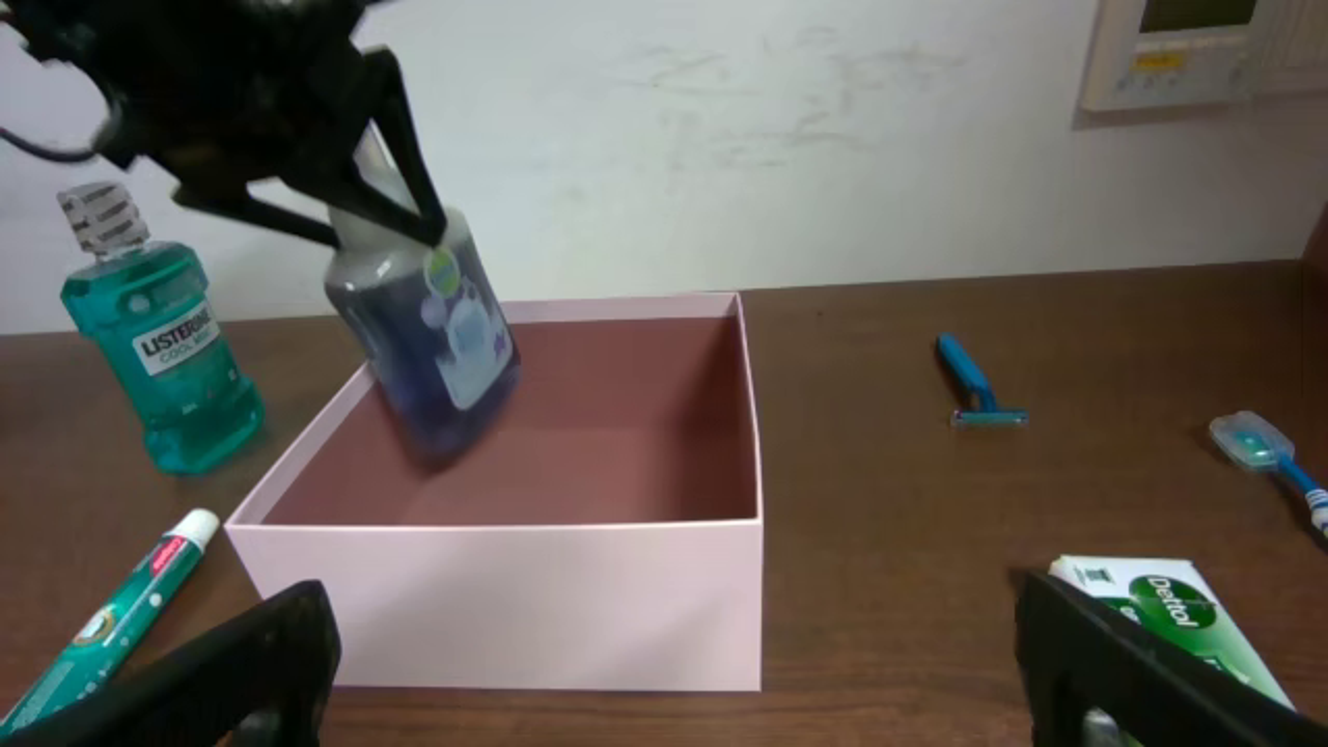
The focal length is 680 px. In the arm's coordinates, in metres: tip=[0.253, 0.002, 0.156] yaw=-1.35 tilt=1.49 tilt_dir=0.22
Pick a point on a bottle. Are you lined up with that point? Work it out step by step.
Bottle: at (135, 299)
Spot straight below the gripper: below the picture
Offset right in the picture ≈ -0.305 m
Offset up in the picture ≈ 0.286 m
Picture right, in the arm's axes = (cos(yaw), sin(yaw)) = (cos(-1.35), sin(-1.35)) = (0.219, -0.976)
Picture up, in the arm's axes = (-sin(yaw), cos(yaw)) = (0.976, 0.219)
Move = offset right × picture right + offset up × picture up = -0.305 × (0.219, -0.976) + 0.286 × (0.976, 0.219) = (0.212, 0.360) m
New position = tip + move = (0.253, 0.002) + (0.212, 0.360) = (0.465, 0.362) m
Length of the move = √(0.212² + 0.360²) = 0.418 m
Lined up (within 0.02 m)? 0.418 ≥ 0.02, so no
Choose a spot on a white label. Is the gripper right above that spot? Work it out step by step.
White label: at (177, 341)
Spot straight below the gripper: below the picture
Offset right in the picture ≈ -0.297 m
Offset up in the picture ≈ 0.292 m
Picture right, in the arm's axes = (cos(yaw), sin(yaw)) = (cos(-1.35), sin(-1.35)) = (0.219, -0.976)
Picture up, in the arm's axes = (-sin(yaw), cos(yaw)) = (0.976, 0.219)
Move = offset right × picture right + offset up × picture up = -0.297 × (0.219, -0.976) + 0.292 × (0.976, 0.219) = (0.220, 0.354) m
New position = tip + move = (0.253, 0.002) + (0.220, 0.354) = (0.473, 0.356) m
Length of the move = √(0.220² + 0.354²) = 0.417 m
Lined up (within 0.02 m)? 0.417 ≥ 0.02, so no
